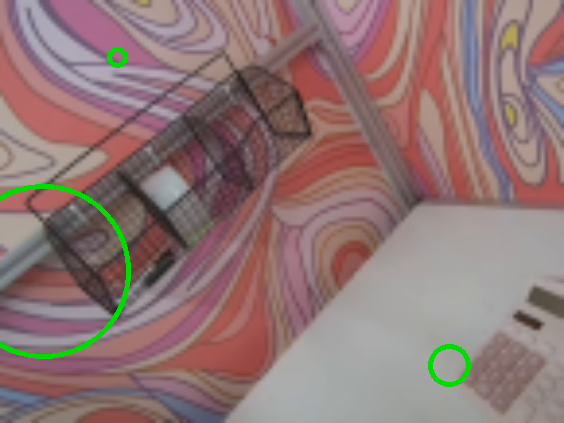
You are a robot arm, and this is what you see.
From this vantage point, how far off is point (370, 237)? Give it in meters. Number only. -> 0.842
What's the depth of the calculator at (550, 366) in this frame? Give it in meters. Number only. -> 0.377
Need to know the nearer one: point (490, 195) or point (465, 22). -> point (465, 22)
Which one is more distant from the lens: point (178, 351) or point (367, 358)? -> point (178, 351)
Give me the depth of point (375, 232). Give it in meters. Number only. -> 0.845
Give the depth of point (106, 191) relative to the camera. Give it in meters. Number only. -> 0.605
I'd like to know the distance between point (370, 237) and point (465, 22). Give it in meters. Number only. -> 0.411
